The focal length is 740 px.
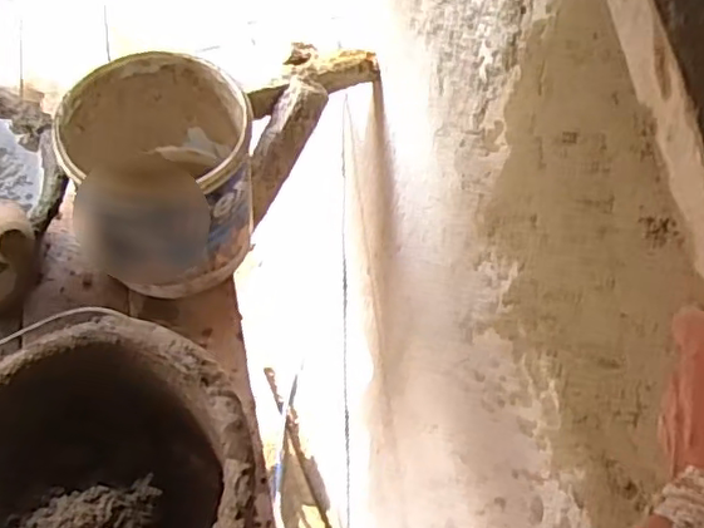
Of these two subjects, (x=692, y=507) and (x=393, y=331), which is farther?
(x=393, y=331)

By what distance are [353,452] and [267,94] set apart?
126.0 centimetres

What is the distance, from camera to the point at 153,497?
60.7 cm

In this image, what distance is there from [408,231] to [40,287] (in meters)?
0.541

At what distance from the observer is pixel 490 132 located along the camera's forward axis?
2.571ft

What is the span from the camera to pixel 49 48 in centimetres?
99.6

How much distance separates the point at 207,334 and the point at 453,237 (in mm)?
335

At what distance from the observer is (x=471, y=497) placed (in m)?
1.078

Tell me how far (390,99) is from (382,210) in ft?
0.723

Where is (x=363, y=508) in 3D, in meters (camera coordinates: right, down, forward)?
(0.025, 0.592, 1.794)

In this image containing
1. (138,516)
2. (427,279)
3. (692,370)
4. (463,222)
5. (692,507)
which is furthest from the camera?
(427,279)

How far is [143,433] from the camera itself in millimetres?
670

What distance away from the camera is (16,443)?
587 mm

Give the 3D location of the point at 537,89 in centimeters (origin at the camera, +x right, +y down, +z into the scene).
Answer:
(16.1, -15.2, 67.1)

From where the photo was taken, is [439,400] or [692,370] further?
[439,400]

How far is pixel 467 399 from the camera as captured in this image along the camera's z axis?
1.013 metres

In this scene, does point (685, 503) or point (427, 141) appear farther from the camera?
point (427, 141)

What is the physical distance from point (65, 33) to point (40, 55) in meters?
0.070

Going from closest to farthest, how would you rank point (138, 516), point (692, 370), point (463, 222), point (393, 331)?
point (692, 370) → point (138, 516) → point (463, 222) → point (393, 331)

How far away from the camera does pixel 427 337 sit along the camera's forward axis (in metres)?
1.139

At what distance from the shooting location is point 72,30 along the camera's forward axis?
103.5 cm

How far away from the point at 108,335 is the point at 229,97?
28.5 centimetres

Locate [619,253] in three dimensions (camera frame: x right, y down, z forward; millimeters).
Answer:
(207, -8, 605)
